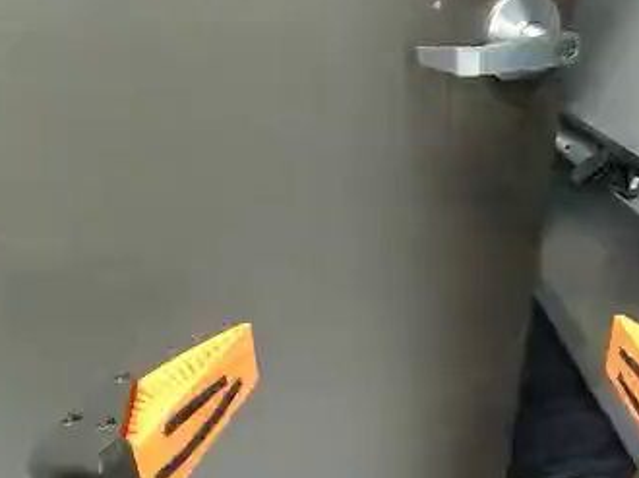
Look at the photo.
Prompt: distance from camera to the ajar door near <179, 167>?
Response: 0.398 m, roughly.

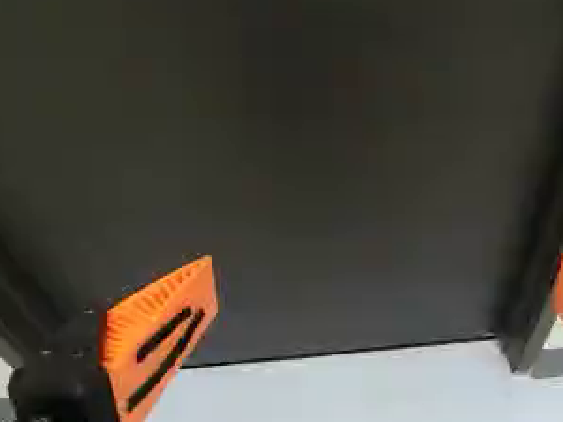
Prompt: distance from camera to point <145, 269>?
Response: 0.908 m, roughly.

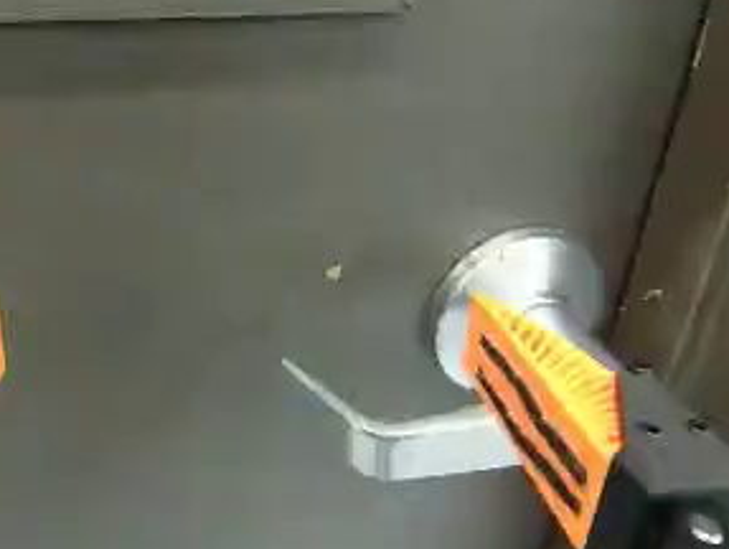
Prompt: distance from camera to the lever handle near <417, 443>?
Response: 0.230 m, roughly.

